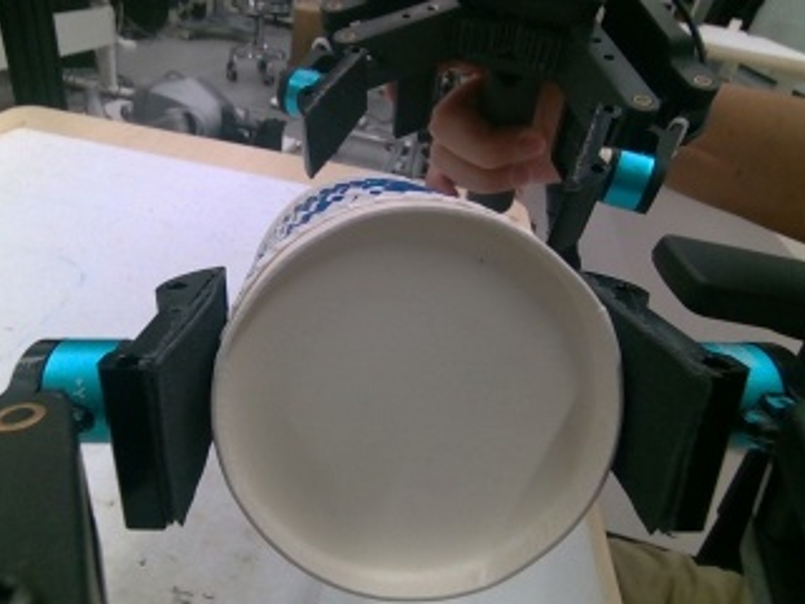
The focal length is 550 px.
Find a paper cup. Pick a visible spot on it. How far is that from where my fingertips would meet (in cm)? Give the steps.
Where the fingertips would meet: pixel (395, 331), depth ≈ 11.2 cm
Paper cup: pixel (416, 396), depth ≈ 8.1 cm
Forward = object depth − fingertip depth = 8.1 − 11.2 = -3.1 cm
Right of the fingertips ≈ 0.0 cm
Down from the fingertips ≈ 0.8 cm
Distance = √(forward² + right² + down²) = √((-3.1)² + 0.0² + 0.8²) = 3.2 cm
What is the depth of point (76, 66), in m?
2.601
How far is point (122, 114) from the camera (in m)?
2.098
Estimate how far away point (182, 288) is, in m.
0.095
